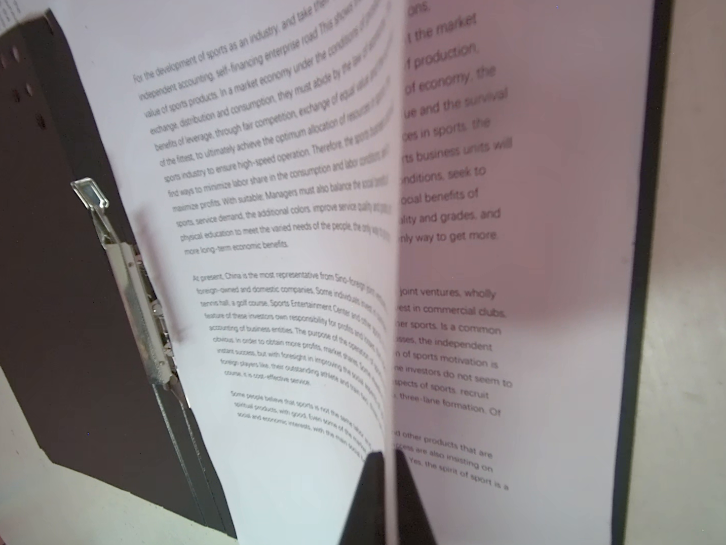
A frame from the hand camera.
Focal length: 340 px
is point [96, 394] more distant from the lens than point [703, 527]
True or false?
true
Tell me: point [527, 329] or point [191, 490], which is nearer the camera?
point [527, 329]
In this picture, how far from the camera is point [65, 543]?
about 44.1 centimeters
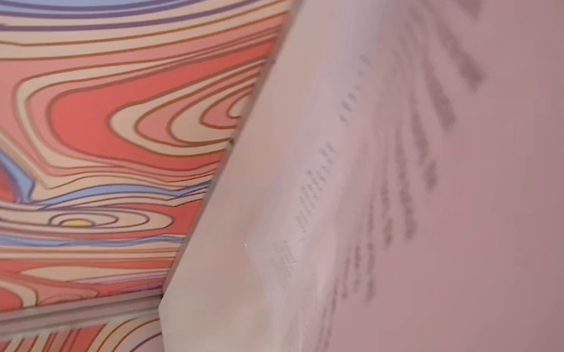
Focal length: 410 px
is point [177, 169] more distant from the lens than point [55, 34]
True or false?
true
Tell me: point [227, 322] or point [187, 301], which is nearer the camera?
point [227, 322]
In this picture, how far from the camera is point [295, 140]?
about 28.2 centimeters
